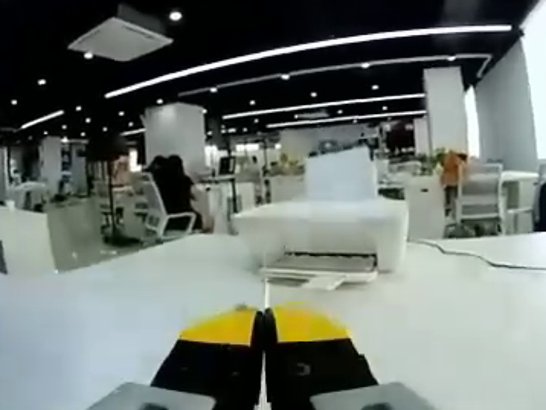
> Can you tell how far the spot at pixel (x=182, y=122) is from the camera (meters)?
about 4.99 meters
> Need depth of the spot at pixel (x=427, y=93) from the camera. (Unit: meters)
about 4.83 meters
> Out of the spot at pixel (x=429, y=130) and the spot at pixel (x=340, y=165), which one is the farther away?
the spot at pixel (x=429, y=130)
